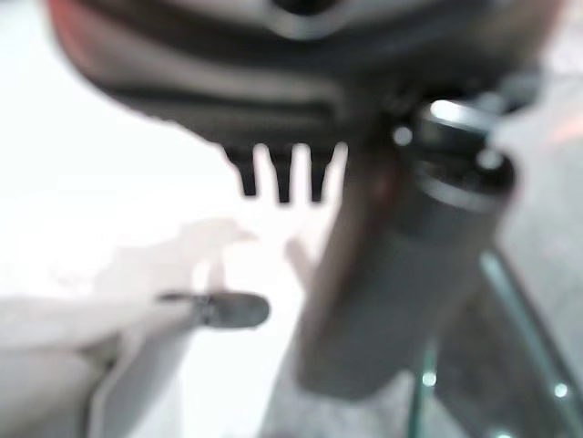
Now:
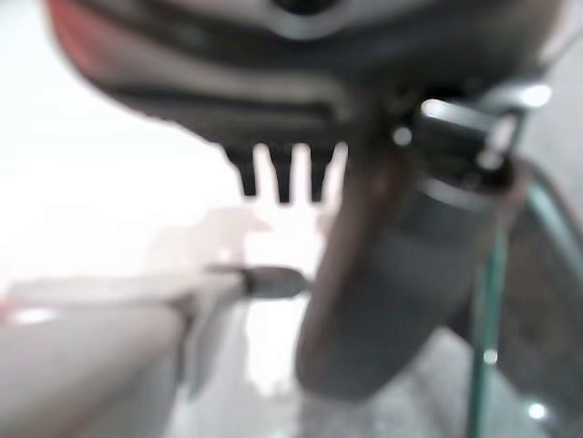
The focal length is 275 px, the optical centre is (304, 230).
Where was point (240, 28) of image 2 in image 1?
on the gripper
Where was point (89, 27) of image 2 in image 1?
on the gripper
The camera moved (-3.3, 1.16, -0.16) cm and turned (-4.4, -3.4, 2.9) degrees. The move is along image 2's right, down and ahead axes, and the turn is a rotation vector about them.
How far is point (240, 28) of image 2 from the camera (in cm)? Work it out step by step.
Match in image 1: it moves with the camera, so can't triangulate
Depth by eye ~ 4.0 cm
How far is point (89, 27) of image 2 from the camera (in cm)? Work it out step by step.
Match in image 1: it moves with the camera, so can't triangulate
Depth by eye ~ 3.9 cm
